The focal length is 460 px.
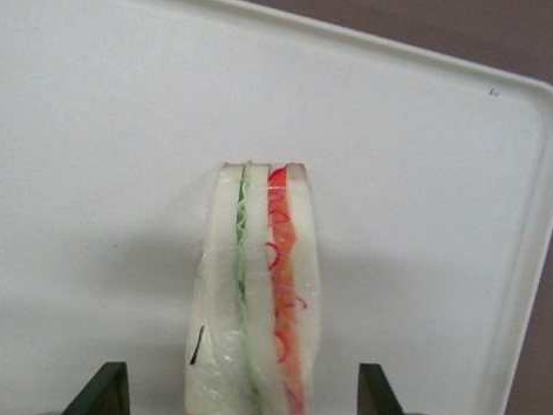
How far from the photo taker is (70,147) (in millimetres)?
239

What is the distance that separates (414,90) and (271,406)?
0.192 meters

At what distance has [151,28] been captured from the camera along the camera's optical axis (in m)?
0.240

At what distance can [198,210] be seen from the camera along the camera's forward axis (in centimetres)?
25.3

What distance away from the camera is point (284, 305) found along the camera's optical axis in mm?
200

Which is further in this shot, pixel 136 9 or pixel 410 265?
pixel 410 265

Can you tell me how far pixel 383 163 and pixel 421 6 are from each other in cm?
9.2

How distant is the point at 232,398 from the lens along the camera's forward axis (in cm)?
19.6

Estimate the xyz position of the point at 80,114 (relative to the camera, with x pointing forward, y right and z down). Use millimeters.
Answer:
(238, -102, -48)

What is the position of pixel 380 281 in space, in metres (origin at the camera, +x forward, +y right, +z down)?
(0.279, 0.064, 0.046)

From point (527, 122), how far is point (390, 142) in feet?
0.302

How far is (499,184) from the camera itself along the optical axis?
28.6cm

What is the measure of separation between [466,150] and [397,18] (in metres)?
0.089

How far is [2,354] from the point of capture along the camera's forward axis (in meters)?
0.243

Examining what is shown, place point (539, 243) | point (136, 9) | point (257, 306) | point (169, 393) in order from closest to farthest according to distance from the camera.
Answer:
point (257, 306), point (136, 9), point (169, 393), point (539, 243)

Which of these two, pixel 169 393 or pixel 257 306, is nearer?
pixel 257 306

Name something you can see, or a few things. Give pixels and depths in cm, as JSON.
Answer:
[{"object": "sandwich", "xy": [257, 342], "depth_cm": 19.7}, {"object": "tray", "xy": [42, 177], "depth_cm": 23.8}]

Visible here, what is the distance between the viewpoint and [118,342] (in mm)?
253
